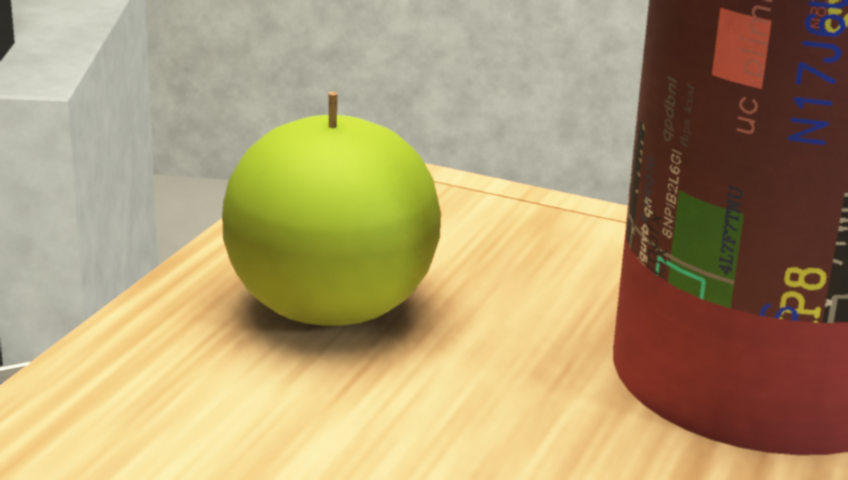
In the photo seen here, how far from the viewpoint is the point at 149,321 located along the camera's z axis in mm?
452

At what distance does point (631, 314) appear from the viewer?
1.378 ft

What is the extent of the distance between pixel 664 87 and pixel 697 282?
50mm

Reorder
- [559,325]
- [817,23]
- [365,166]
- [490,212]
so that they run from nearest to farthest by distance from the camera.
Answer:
[817,23] → [365,166] → [559,325] → [490,212]

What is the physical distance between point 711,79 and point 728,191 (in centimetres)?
2.8

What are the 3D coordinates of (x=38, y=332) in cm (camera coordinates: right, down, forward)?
(-52.4, 12.6, 208.5)

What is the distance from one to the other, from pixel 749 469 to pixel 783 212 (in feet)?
0.23

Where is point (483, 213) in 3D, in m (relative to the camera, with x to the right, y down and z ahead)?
(0.020, -0.009, 0.526)

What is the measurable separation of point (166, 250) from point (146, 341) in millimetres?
2769

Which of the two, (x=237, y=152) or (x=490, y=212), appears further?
(x=237, y=152)

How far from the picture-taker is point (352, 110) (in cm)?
338.9

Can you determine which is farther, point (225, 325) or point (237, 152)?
point (237, 152)

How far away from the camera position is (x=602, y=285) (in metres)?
0.48

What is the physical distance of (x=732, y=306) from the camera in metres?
0.39

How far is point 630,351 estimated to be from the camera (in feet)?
1.39

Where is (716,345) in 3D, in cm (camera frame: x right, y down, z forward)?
(7.5, 2.7, 39.5)

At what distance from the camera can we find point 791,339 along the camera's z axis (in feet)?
1.27

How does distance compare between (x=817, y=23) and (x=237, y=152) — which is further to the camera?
(x=237, y=152)

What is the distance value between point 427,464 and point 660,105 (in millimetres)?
109

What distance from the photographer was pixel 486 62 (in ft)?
10.85

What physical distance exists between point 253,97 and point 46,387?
3015mm

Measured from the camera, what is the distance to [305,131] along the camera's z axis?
43.5 centimetres

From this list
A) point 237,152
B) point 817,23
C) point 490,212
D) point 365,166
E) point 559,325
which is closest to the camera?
point 817,23
